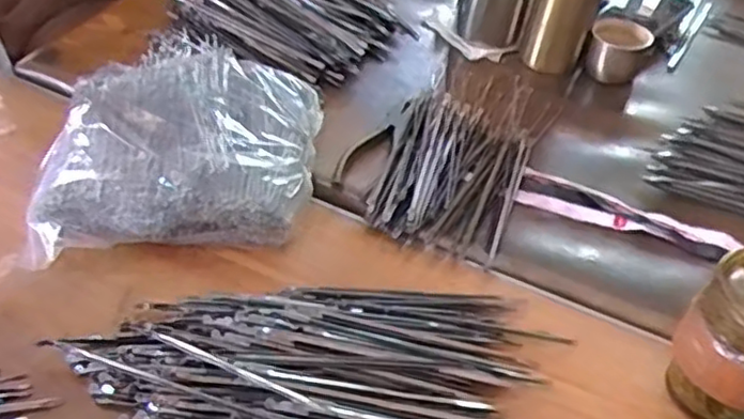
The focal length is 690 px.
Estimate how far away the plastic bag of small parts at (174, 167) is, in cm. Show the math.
Endpoints: (45, 153), (315, 151)
True size ~ 23.3 cm
Size in the image = sqrt((315 - 45)**2 + (153 - 151)**2) = 270 px
Depth = focal length * true size / size in the image = 690 * 23.3 / 270 = 59.5 cm
